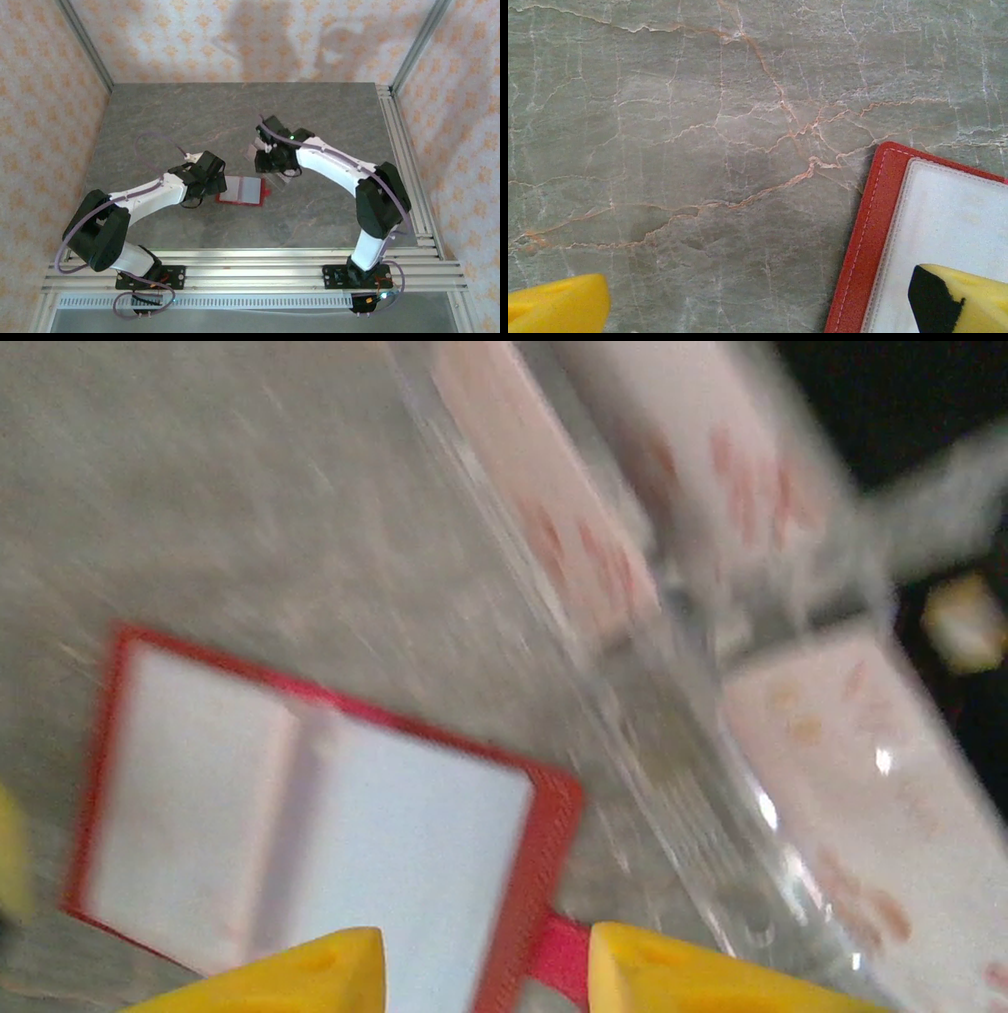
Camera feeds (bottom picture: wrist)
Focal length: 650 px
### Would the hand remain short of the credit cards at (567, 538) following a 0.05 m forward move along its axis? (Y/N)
Y.

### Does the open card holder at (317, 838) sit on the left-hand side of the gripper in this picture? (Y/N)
Y.

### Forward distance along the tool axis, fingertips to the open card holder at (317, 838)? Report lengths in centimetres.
9.8 cm.

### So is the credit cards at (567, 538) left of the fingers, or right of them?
Right.

